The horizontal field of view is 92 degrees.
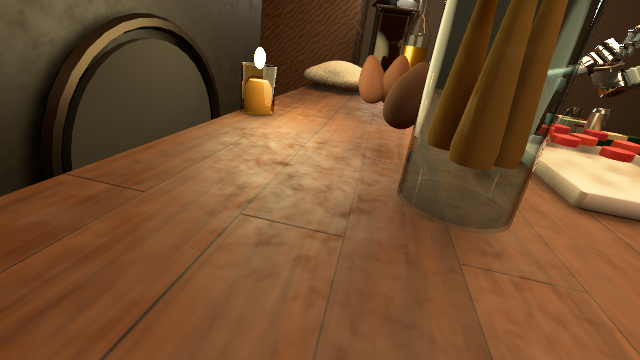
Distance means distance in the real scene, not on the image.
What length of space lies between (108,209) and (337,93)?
128.4 centimetres

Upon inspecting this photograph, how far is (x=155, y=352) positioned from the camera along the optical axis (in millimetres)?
207

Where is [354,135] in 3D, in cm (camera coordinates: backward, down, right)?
(-80.6, -11.5, 8.9)

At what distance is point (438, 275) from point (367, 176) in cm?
25.6

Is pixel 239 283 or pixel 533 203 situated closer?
pixel 239 283

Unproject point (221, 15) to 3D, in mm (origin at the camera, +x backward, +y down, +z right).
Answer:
(-1139, -601, -360)

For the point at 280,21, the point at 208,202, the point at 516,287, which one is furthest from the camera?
the point at 280,21

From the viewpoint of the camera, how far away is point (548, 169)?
645mm

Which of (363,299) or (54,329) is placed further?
(363,299)

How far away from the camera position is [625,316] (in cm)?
30.1

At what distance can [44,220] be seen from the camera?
1.047ft

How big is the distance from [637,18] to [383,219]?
13.055ft

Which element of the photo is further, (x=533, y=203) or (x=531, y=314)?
(x=533, y=203)

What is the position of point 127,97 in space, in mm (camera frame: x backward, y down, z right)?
(-757, -200, -467)

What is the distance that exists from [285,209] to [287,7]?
8.346 feet

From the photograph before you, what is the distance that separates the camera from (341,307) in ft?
0.87

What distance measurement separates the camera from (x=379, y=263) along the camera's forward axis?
1.072 ft

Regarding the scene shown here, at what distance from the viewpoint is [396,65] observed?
943mm

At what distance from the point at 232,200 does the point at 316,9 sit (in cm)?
247.6

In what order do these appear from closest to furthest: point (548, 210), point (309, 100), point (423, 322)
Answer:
1. point (423, 322)
2. point (548, 210)
3. point (309, 100)

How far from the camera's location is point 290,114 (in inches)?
36.88

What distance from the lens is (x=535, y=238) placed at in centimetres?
42.2

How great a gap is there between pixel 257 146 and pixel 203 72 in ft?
1.94
